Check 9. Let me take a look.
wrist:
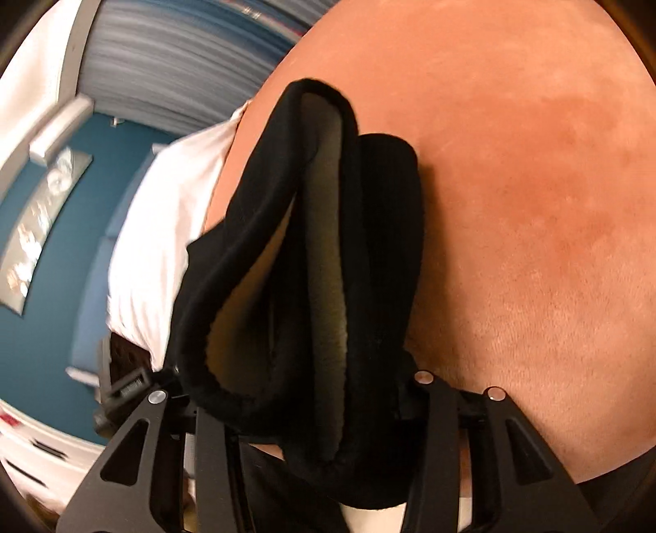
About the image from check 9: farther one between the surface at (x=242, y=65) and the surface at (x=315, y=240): surface at (x=242, y=65)
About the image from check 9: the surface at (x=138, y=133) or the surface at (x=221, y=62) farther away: surface at (x=138, y=133)
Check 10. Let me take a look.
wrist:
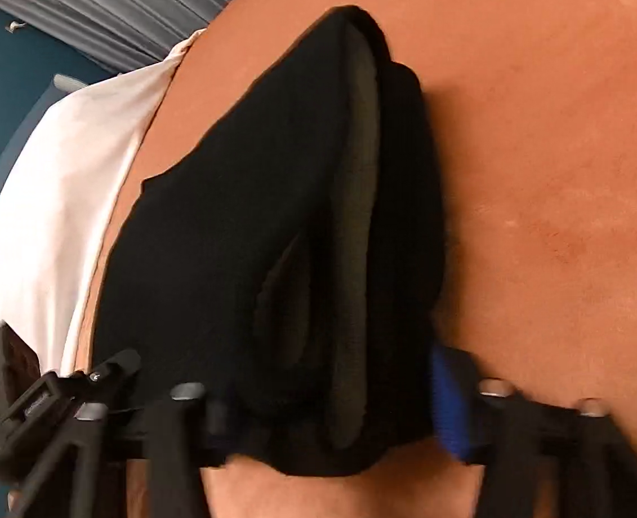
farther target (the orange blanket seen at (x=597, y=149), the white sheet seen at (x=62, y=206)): white sheet
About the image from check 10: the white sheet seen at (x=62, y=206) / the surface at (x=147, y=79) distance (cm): 62.2
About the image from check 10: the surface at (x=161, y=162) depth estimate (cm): 54.9
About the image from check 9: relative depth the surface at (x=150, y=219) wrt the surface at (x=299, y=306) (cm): 81.8
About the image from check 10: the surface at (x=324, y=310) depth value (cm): 11.4
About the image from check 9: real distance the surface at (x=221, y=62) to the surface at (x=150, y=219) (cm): 161.1
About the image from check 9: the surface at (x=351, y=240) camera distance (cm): 8.4
